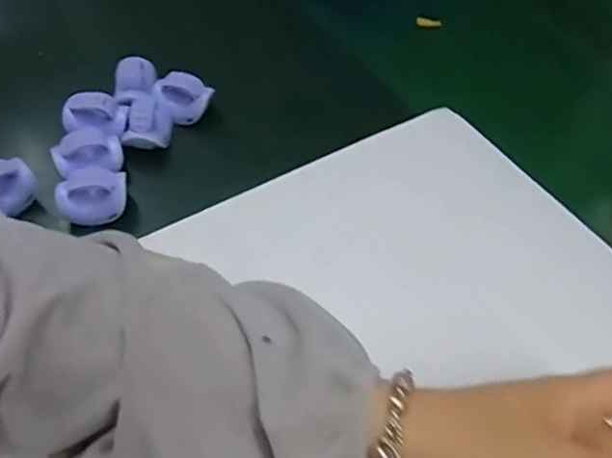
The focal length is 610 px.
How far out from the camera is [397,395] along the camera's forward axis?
25.4 cm

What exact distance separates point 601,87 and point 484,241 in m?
1.017

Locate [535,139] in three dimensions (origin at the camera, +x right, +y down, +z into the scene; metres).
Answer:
(0.566, -0.222, 1.501)

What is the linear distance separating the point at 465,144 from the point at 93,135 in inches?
13.52

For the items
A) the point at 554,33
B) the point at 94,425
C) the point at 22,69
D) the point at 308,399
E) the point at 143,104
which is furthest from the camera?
the point at 554,33

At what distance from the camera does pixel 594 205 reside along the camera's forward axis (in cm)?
152.2

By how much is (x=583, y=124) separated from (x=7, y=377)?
1.483 m

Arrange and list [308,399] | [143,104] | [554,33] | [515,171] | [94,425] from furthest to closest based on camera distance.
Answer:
[554,33]
[515,171]
[143,104]
[94,425]
[308,399]

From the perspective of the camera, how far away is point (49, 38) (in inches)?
25.34

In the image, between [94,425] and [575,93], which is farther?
[575,93]

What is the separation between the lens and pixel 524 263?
61.0cm

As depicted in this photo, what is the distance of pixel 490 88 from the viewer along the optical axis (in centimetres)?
148.3

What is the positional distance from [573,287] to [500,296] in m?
0.070

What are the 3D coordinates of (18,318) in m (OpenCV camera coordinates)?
(-0.116, 0.036, 0.246)

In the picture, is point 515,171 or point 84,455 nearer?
point 84,455

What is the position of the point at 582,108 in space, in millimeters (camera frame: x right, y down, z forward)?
(661, -289, 1452)

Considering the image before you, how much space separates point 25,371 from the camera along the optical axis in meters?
0.247

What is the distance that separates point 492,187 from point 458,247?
0.234 ft

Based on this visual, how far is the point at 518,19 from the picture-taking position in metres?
1.389

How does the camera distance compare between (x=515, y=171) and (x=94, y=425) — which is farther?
(x=515, y=171)

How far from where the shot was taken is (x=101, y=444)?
263 mm

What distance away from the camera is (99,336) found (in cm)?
24.8

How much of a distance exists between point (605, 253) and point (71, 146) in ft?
1.598
